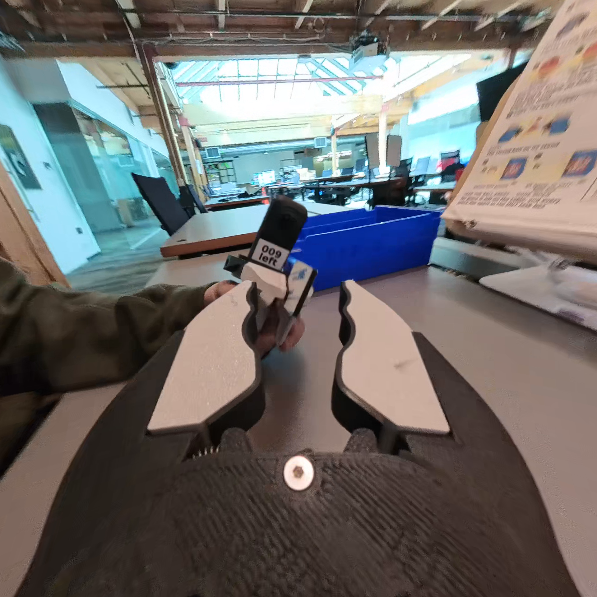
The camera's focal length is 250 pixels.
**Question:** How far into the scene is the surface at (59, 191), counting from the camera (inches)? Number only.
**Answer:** 158.2

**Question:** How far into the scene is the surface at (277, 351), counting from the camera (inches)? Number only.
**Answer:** 11.9

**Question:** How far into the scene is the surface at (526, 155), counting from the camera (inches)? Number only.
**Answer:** 12.1

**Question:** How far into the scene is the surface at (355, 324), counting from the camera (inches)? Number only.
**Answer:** 3.8

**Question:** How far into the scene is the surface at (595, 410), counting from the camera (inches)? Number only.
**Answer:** 7.6

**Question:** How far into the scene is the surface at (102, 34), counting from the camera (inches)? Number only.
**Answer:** 142.2

